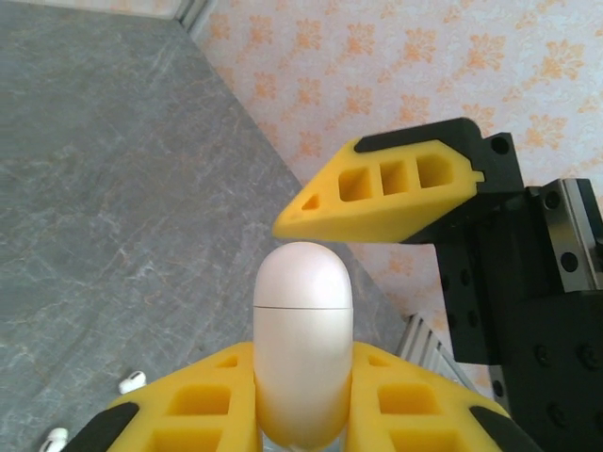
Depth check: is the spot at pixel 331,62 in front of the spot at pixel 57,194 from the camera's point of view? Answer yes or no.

No.

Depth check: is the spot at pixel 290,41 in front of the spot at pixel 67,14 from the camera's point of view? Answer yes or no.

No.

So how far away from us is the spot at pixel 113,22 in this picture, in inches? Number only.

21.9

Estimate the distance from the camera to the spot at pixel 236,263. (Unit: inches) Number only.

19.0

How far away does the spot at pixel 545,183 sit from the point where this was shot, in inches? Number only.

21.6

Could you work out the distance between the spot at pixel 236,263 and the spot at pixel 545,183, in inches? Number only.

18.5

